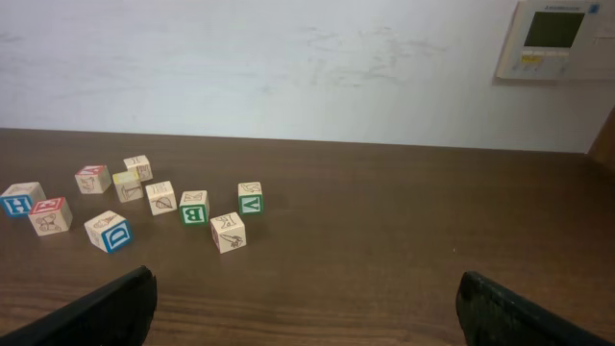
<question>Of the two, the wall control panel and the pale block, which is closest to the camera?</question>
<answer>the pale block</answer>
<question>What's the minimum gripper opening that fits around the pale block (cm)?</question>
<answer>3.7 cm</answer>
